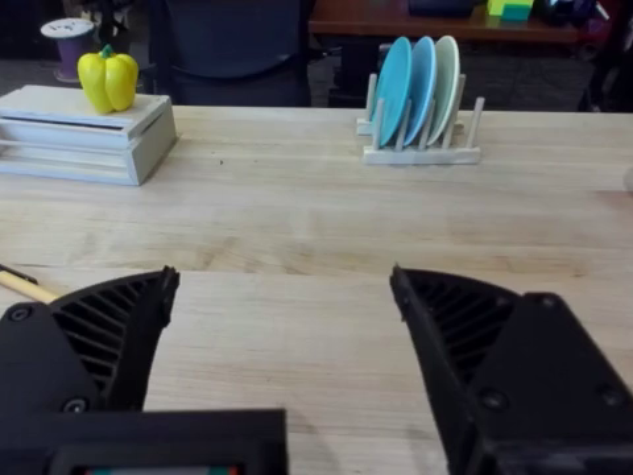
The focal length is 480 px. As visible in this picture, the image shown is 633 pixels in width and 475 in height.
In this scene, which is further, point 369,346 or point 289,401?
point 369,346

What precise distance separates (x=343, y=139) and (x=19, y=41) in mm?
3316

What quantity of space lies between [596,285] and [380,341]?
18.9 cm

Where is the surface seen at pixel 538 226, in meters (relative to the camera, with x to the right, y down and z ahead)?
(0.202, -0.010, 0.458)

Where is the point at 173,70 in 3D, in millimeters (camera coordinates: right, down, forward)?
(-388, -453, 1275)

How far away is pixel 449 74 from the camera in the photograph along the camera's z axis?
474mm

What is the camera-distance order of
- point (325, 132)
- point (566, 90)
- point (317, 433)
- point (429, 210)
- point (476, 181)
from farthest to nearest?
point (566, 90) > point (325, 132) > point (476, 181) > point (429, 210) > point (317, 433)

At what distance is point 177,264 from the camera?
39.6 centimetres

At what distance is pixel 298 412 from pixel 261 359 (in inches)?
1.80

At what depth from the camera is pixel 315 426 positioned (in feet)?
0.985

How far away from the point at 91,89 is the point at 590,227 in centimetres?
49.6

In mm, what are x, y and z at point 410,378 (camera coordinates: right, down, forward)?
(63, 94, 331)

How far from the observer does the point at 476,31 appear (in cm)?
146.3

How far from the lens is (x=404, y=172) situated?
515mm

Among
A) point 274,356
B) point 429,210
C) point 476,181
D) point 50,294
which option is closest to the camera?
point 274,356

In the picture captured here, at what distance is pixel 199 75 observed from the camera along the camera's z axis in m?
1.279

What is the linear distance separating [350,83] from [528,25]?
556 mm

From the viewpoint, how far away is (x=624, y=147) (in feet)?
1.872

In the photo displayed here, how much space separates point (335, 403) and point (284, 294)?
0.319ft

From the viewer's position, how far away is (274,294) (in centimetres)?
37.9

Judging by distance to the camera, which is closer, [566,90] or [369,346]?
[369,346]

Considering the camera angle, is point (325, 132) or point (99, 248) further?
point (325, 132)

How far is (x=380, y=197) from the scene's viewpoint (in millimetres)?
480
